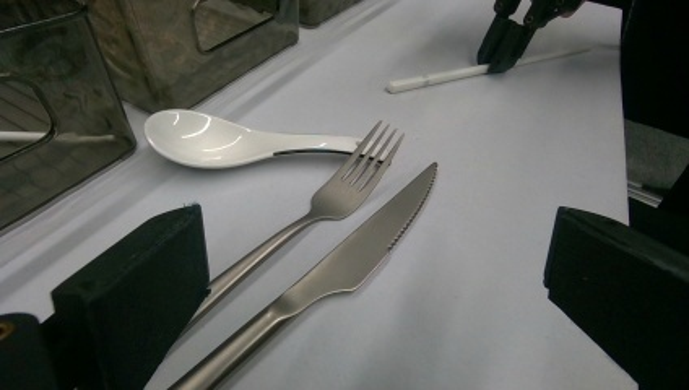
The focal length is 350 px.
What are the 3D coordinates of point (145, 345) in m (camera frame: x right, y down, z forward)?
(-0.038, 0.029, 0.068)

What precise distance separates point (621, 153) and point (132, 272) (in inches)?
11.86

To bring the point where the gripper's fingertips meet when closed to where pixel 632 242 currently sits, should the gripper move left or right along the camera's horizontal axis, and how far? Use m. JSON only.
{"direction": "right", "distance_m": 0.042}

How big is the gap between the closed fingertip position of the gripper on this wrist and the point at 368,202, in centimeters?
8.2

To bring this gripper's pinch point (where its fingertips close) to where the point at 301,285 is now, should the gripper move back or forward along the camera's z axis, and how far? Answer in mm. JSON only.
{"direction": "forward", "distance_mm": 43}

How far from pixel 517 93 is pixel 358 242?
0.681 ft

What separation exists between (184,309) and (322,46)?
28.0 centimetres

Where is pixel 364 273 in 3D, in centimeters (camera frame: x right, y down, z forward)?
(0.9, 3.6, 16.3)

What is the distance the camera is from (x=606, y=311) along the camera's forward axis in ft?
0.215

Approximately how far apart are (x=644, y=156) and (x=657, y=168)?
0.169 feet

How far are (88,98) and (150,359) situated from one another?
15.1 centimetres

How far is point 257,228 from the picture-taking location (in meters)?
0.176

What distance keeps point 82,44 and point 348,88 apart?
16.6cm

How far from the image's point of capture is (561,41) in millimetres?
366

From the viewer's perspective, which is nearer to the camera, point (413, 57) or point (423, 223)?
point (423, 223)

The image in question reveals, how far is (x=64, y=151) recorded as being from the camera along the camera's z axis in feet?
0.547

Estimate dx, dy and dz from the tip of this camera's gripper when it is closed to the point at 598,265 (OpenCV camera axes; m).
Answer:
(0.038, 0.006, -0.047)

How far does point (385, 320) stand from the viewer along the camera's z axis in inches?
5.94

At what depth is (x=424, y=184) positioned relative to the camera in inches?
8.11

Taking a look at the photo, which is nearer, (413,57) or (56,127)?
(56,127)

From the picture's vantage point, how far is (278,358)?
0.136 m

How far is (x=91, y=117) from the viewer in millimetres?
171

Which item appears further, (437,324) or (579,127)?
(579,127)

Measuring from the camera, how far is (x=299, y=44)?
308 millimetres

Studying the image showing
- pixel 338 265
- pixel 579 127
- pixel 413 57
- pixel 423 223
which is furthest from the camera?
pixel 413 57

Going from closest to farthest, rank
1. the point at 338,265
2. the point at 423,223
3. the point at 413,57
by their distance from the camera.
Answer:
1. the point at 338,265
2. the point at 423,223
3. the point at 413,57

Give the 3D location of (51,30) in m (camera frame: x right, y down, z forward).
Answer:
(-0.119, -0.067, 0.142)
